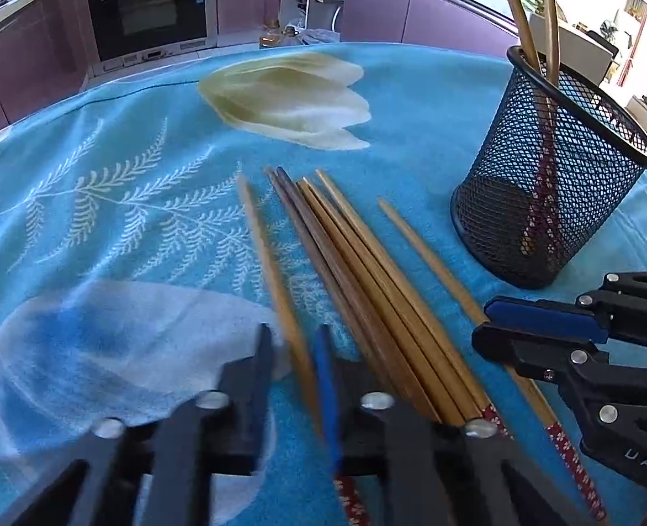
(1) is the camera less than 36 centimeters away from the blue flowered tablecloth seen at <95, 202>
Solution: Yes
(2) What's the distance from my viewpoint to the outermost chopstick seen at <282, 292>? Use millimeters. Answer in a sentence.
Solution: The outermost chopstick seen at <282, 292> appears at a camera distance of 143 millimeters.
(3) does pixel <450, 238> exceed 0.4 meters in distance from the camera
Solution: No
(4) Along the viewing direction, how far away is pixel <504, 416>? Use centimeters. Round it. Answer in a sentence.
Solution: From the viewpoint of this photo, pixel <504, 416> is 12 centimeters away.
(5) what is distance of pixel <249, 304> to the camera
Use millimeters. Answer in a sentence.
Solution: The distance from the camera to pixel <249, 304> is 137 millimeters.
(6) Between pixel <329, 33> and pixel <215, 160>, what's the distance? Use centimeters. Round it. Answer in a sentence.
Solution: The segment joining pixel <329, 33> and pixel <215, 160> has a length of 157 centimeters.
